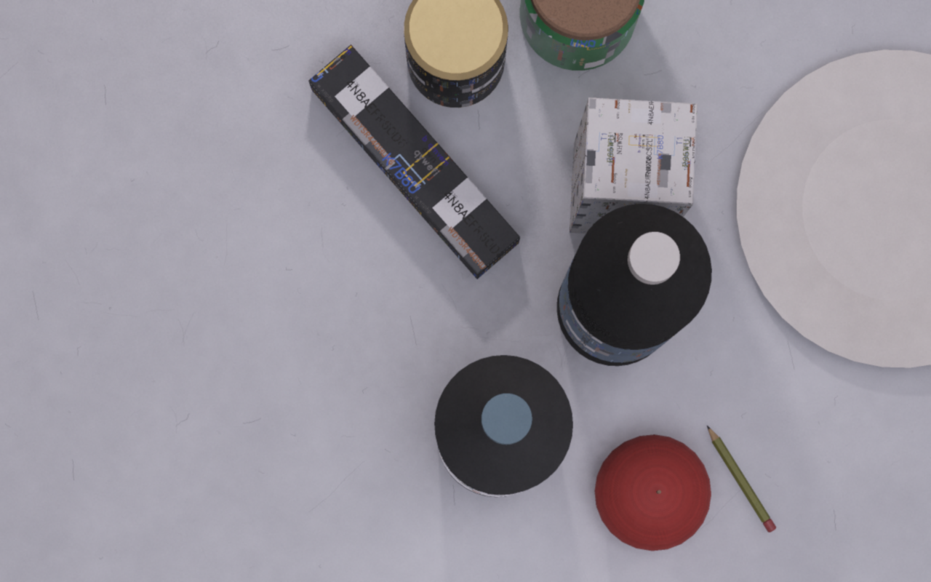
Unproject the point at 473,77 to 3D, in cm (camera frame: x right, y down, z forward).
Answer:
(0.5, -15.1, 148.1)

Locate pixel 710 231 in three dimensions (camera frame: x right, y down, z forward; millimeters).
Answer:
(184, -45, 1576)

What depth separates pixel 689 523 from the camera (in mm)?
1489

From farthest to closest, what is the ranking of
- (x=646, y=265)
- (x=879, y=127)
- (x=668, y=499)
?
1. (x=879, y=127)
2. (x=668, y=499)
3. (x=646, y=265)

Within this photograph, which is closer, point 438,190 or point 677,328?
point 677,328

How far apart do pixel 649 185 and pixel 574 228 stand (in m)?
0.153

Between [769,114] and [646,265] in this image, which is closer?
[646,265]

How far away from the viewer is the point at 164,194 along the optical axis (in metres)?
1.577

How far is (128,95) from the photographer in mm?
1585

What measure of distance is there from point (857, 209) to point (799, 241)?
0.051 meters

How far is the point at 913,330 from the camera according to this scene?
5.112 ft

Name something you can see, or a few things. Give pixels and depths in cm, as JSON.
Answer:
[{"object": "can", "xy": [455, 49], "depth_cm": 147.8}]

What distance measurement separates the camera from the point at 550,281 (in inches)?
61.88

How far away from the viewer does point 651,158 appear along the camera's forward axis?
140.5cm

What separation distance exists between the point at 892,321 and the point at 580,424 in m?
0.244

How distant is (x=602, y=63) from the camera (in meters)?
1.575

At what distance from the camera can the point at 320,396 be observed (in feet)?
5.123

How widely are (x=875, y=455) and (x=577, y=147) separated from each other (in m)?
0.320
